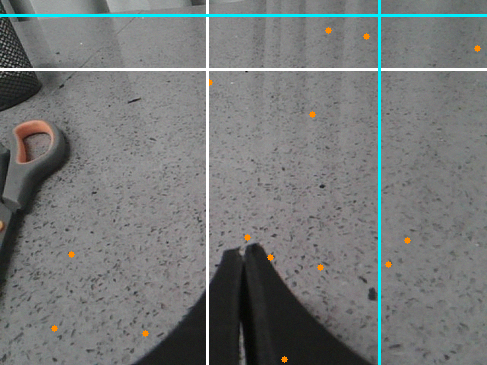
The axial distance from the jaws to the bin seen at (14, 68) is 10.0 inches.
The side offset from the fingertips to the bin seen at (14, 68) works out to 8.1 inches to the left.
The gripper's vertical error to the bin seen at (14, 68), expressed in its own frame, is 1.6 inches up.
